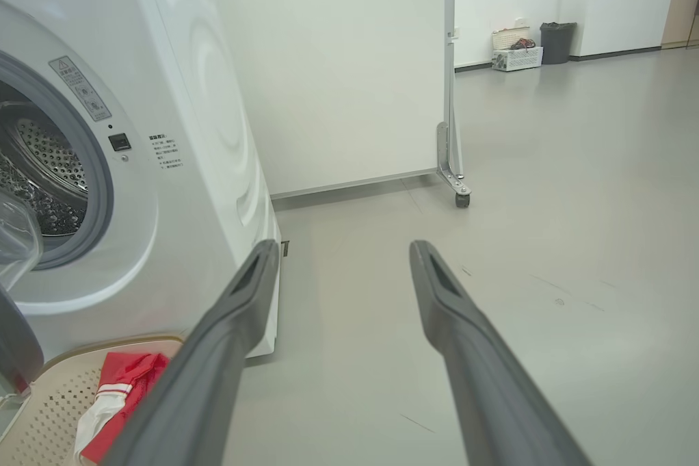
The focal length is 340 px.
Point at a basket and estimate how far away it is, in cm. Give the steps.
Location: (505, 37)
Endpoints: (492, 40), (528, 36)
Apparent span = sqrt((528 - 492)**2 + (40 - 36)**2) = 36 px
Actual span ~ 34.6 cm
Distance from the camera = focal length * actual span / apparent span = 340 * 34.6 / 36 = 326.8 cm
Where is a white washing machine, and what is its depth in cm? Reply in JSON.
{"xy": [65, 80], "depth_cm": 40.7}
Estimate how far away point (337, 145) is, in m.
1.135
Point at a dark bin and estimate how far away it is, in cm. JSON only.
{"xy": [557, 33], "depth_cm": 288.3}
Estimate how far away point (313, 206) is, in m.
1.344
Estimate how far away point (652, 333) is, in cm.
58.8
